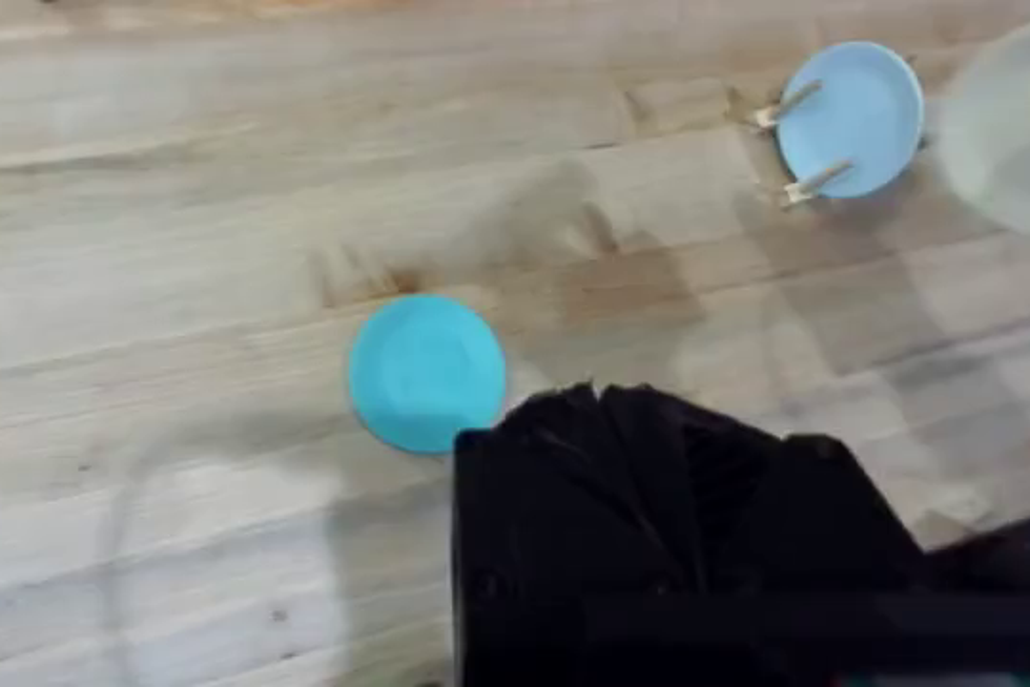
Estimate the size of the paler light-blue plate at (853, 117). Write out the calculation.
Real size ≈ 11.5 cm
Opposite edges: (814, 54), (876, 189)
Size in the image = √((876 − 814)² + (189 − 54)²) = 149 px
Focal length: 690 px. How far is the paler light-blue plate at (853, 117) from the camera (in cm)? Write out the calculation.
Depth = focal length × real size / size in the image = 690 × 11.5 / 149 = 53.3 cm
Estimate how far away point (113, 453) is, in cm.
46.4
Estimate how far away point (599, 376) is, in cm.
53.7
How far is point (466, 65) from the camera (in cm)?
55.3
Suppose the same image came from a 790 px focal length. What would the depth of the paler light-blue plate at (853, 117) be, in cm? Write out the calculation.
Depth = focal length × real size / size in the image = 790 × 11.5 / 149 = 61.0 cm
